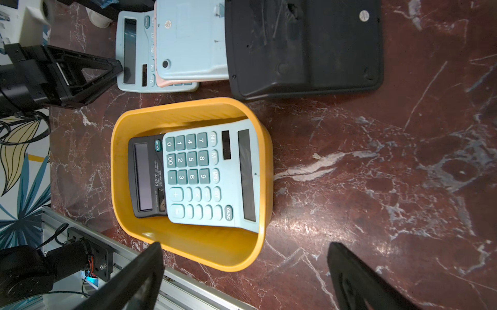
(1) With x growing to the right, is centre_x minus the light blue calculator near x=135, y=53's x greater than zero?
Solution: yes
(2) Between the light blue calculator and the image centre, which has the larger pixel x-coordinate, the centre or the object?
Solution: the centre
